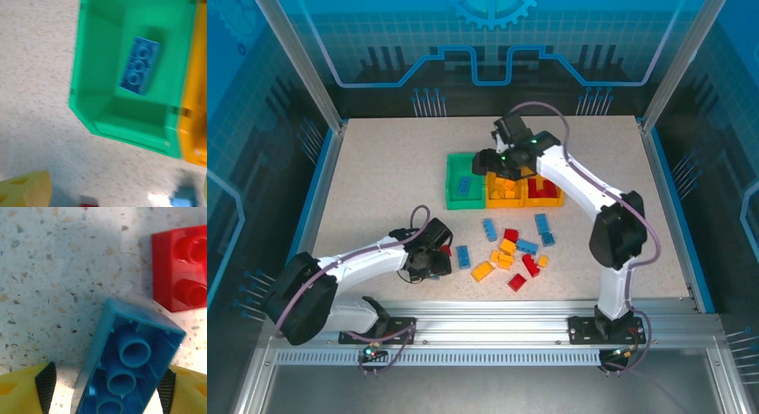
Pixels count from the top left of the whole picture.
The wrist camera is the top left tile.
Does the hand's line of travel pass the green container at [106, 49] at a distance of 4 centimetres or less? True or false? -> true
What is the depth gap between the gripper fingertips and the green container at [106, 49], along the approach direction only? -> approx. 19.3 centimetres
